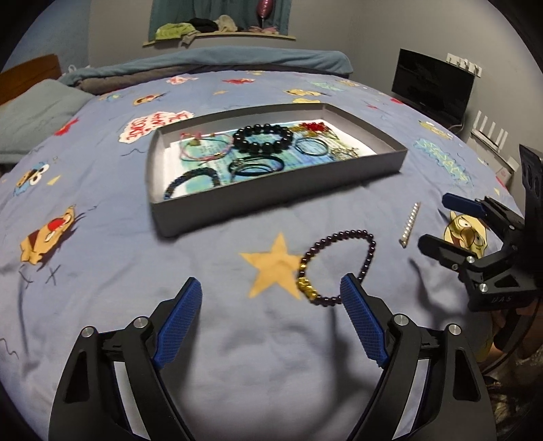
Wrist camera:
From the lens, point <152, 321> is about 2.8in away.
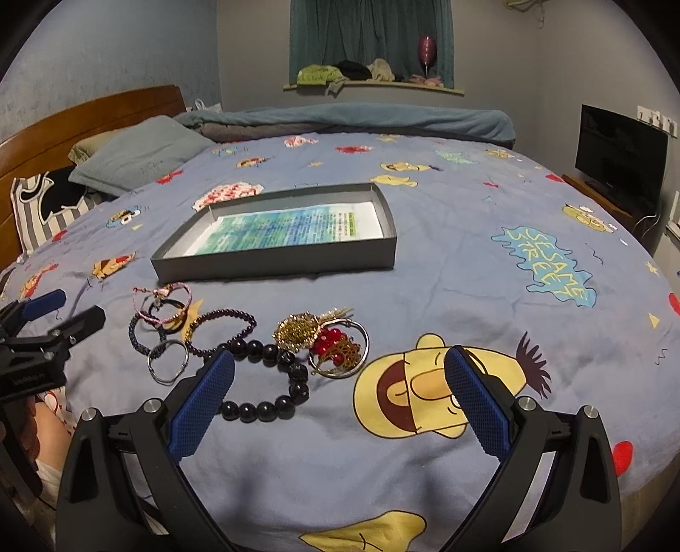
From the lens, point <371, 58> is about 78.9in away.
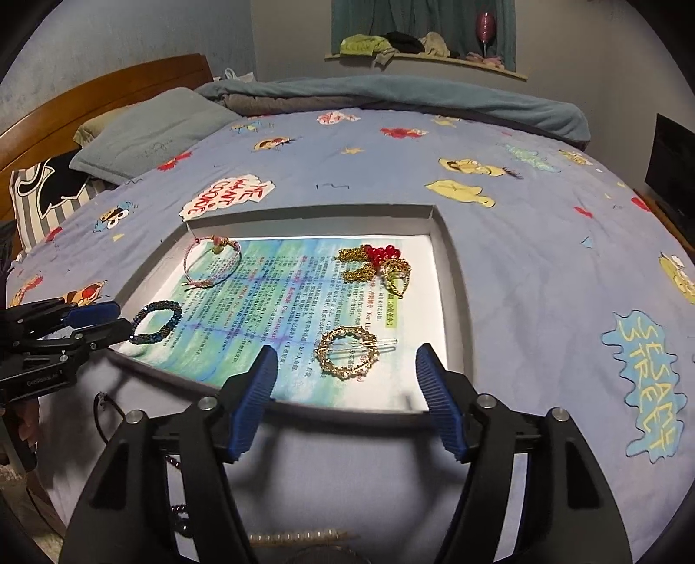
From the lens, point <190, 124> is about 30.7in away.
